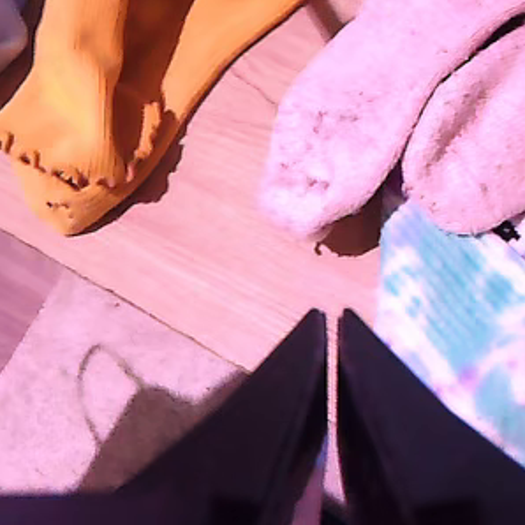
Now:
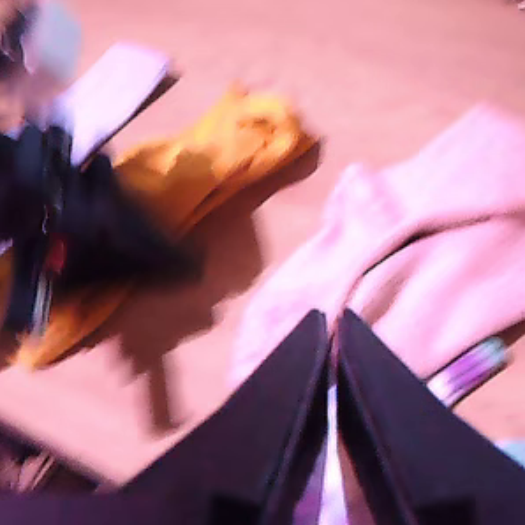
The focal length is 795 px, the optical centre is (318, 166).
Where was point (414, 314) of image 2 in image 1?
[506, 135]
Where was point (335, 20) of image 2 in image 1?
out of view
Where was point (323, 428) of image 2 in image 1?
on the gripper
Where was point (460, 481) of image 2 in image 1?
on the gripper
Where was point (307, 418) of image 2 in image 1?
on the gripper
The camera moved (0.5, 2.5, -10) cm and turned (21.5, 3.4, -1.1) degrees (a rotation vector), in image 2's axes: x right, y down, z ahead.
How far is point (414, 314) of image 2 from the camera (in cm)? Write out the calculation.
In image 1: (506, 135)
Lens distortion: small
Corrected for the turn = (506, 135) rotated by (-21.5, -3.4, 1.1) degrees = (463, 446)
Shift in y = 446 - 314 = 132 px
Pixels from centre = 446 - 166 = 280 px
Depth = (focal length * move down - pixels from centre * move ahead) / shift = (795 * 2.5 - 280 * (-10)) / 132 = (1987.5 - (-2800)) / 132 = 4787.5 / 132 = 36.3 cm
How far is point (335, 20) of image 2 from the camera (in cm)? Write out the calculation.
In image 1: out of view, so can't triangulate
Depth by eye: about 60.7 cm
